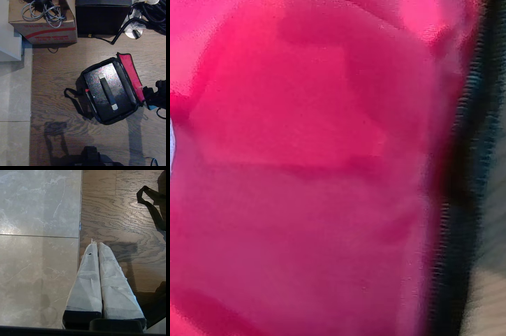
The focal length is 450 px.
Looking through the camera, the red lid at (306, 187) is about 20 cm away.
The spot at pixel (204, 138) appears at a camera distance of 19 cm.
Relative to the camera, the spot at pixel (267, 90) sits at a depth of 18 cm.
